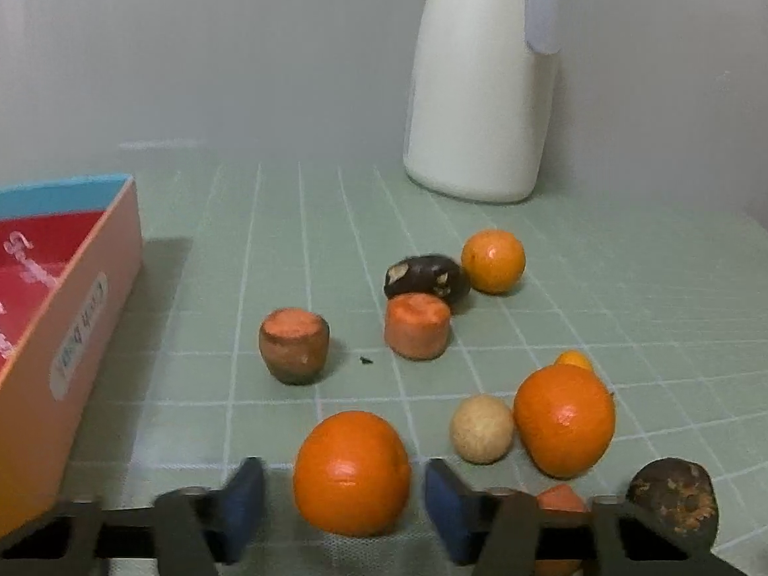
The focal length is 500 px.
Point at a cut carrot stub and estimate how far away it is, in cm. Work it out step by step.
Location: (416, 319)
Opposite edges: (384, 323), (450, 329)
Span in pixels = sqrt((450 - 384)**2 + (329 - 323)**2) = 66 px
Physical span ~ 3.0 cm
Depth = focal length * physical span / span in pixels = 500 * 3.0 / 66 = 22.7 cm
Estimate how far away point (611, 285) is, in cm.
30.5
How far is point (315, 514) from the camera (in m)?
0.13
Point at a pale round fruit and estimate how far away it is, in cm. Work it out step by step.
Location: (482, 423)
Opposite edges: (482, 394), (482, 464)
Span in pixels = 464 - 394 = 70 px
Physical span ~ 2.6 cm
Depth = focal length * physical span / span in pixels = 500 * 2.6 / 70 = 18.6 cm
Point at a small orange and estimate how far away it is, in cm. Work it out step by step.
Location: (493, 256)
Opposite edges: (479, 232), (509, 288)
Span in pixels = sqrt((509 - 479)**2 + (288 - 232)**2) = 64 px
Physical span ~ 3.6 cm
Depth = focal length * physical span / span in pixels = 500 * 3.6 / 64 = 28.1 cm
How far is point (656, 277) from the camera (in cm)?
32.3
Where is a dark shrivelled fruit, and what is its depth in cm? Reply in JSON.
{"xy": [673, 489], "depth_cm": 13.7}
